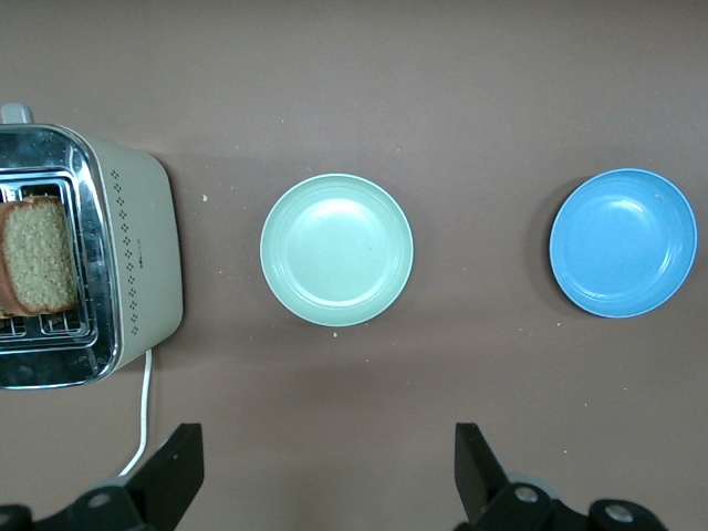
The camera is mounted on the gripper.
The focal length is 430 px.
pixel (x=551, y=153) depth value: 57 centimeters
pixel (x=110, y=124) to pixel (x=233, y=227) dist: 21 centimeters
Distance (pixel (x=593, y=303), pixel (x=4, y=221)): 66 centimeters
